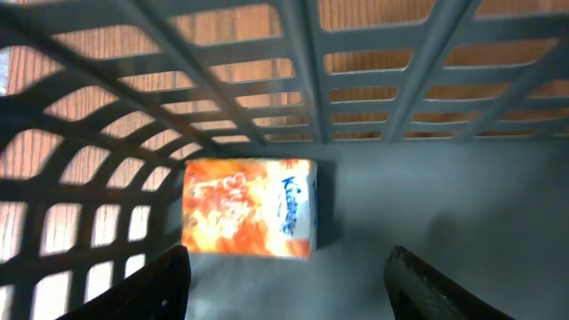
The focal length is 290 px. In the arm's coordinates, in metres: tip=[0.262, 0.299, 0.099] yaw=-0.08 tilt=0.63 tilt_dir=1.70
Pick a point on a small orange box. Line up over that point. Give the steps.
Small orange box: pixel (250, 196)
Going straight down, the gripper lands at: (299, 245)
Error right in the picture ≈ -0.025 m
Error up in the picture ≈ 0.024 m
Picture right, in the arm's axes = (cos(yaw), sin(yaw)) = (cos(-0.08), sin(-0.08)) = (0.997, -0.080)
Picture up, in the arm's axes = (-sin(yaw), cos(yaw)) = (0.080, 0.997)
Move = error right * picture right + error up * picture up = -0.025 * (0.997, -0.080) + 0.024 * (0.080, 0.997) = (-0.023, 0.026) m
Target = tip + move = (0.262, 0.299) + (-0.023, 0.026) = (0.239, 0.325) m
Length of the move = sqrt((-0.023)^2 + 0.026^2) = 0.035 m
Lined up before moving (within 0.02 m)? 0.035 >= 0.02, so no
